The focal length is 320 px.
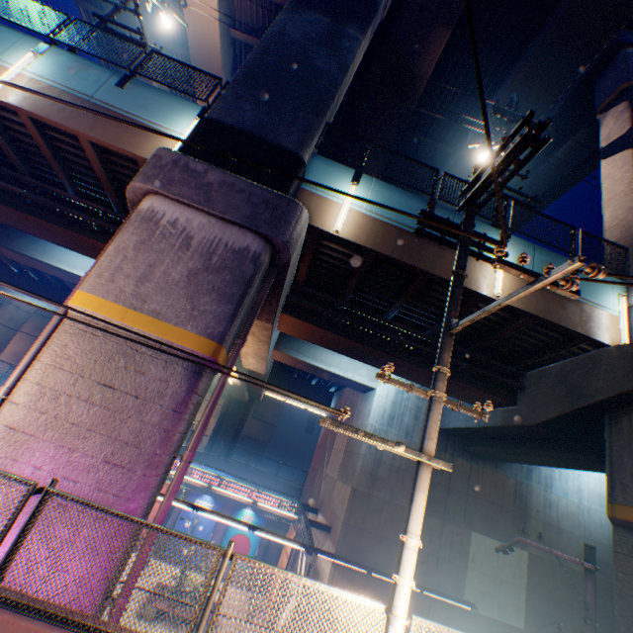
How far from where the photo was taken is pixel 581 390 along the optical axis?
966 centimetres

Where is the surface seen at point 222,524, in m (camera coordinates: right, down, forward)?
(-7.01, 15.46, 23.50)

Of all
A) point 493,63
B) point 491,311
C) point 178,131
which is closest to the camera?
point 491,311

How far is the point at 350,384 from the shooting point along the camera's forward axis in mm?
17859

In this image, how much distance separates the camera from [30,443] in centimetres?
552

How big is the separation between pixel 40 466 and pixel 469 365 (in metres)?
12.2

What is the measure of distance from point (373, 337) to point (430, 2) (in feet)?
54.1

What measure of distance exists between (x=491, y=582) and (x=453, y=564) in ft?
6.35

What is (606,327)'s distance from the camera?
9602 millimetres

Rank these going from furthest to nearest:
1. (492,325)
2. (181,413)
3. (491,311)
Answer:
1. (492,325)
2. (181,413)
3. (491,311)

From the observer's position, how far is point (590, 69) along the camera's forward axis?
1553 cm

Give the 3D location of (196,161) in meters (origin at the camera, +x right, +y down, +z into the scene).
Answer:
(-3.04, -3.92, 8.01)

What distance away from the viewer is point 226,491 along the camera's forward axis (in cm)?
1520

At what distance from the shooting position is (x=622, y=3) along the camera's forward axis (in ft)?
43.5

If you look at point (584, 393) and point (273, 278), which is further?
point (584, 393)

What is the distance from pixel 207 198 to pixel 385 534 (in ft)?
51.4

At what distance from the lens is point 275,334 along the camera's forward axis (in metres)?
13.8

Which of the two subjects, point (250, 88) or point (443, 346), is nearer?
point (443, 346)

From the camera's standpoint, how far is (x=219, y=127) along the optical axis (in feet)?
28.3

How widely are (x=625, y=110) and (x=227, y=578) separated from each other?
20.5m

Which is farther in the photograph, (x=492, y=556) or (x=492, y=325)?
(x=492, y=556)

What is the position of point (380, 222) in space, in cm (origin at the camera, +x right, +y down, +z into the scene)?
(191, -282, 945)

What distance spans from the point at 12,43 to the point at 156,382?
11.4 metres
